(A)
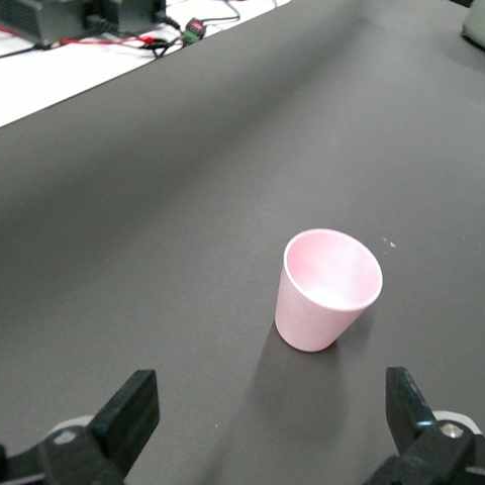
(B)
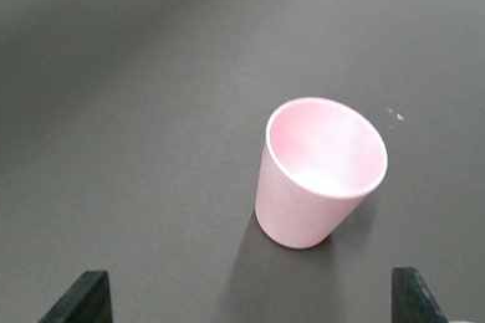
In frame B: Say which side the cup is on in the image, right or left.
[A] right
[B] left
A

